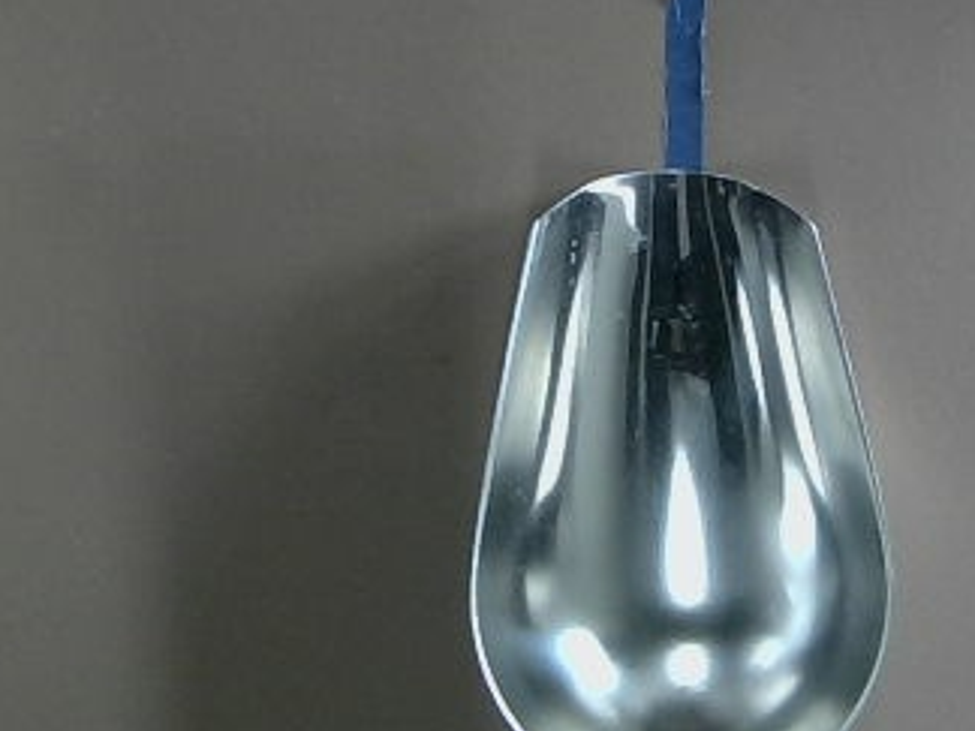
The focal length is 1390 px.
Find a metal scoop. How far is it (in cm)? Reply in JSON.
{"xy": [678, 545], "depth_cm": 33.1}
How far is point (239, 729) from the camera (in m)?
0.364
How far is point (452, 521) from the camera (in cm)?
36.1
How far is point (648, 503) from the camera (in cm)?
33.1
